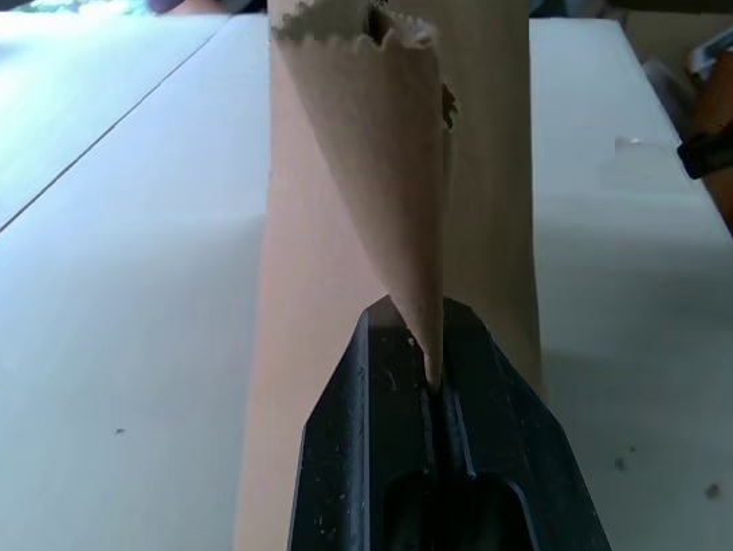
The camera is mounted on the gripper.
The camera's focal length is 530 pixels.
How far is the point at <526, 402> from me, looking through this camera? 6.6 cm.
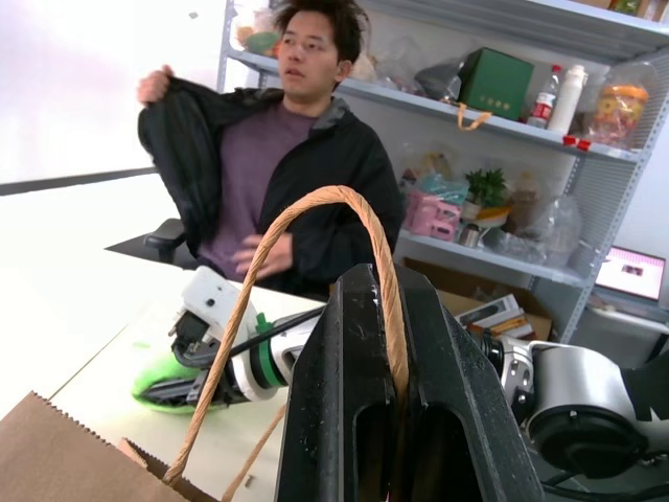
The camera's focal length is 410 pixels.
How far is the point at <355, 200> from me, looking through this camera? 9.8 cm.
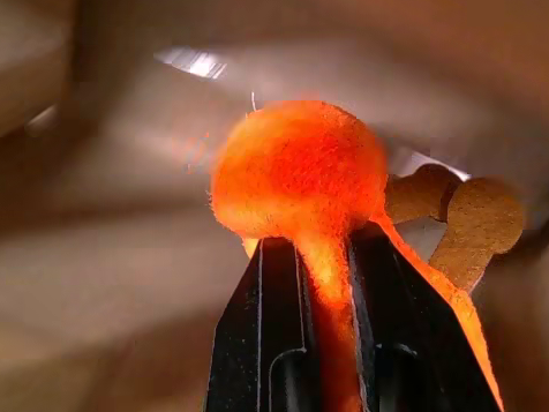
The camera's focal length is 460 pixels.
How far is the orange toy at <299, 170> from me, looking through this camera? 9.2 cm.
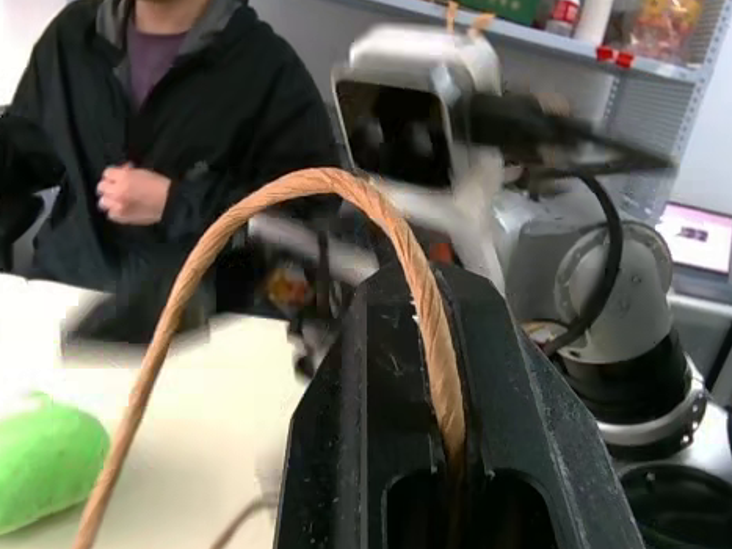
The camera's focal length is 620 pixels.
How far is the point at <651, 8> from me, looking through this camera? 145.0 cm.
